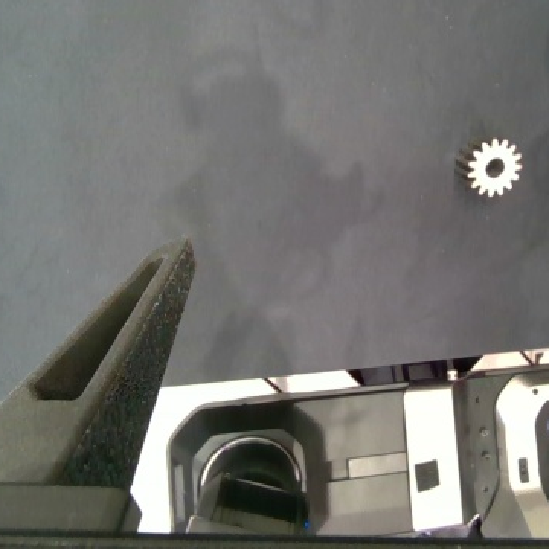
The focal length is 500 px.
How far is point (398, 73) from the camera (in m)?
0.35
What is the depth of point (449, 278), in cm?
41.6
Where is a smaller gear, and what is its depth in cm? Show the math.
Location: (488, 166)
Opposite edges: (471, 186), (512, 145)
Apparent size = √((512 - 471)² + (186 - 145)²) = 58 px
Physical size ≈ 4.1 cm
Distance from the camera = focal length × physical size / apparent size = 500 × 4.1 / 58 = 35.3 cm
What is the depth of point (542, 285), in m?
0.43
